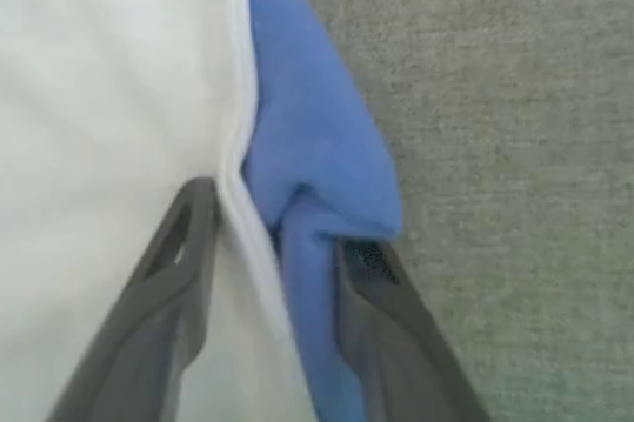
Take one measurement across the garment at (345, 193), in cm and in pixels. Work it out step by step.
Actual span ≈ 2.2 cm
Edge pixels: (264, 218), (396, 178)
Span in the image = √((396 − 264)² + (218 − 178)²) = 138 px
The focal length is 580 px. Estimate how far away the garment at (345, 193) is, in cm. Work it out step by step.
Distance from the camera = focal length × actual span ÷ span in the image = 580 × 2.2 ÷ 138 = 9.2 cm
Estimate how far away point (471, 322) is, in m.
0.090
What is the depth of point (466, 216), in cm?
9.2
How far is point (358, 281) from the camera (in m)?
0.079
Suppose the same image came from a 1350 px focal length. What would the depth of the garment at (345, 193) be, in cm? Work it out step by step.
Distance from the camera = focal length × actual span ÷ span in the image = 1350 × 2.2 ÷ 138 = 21.5 cm
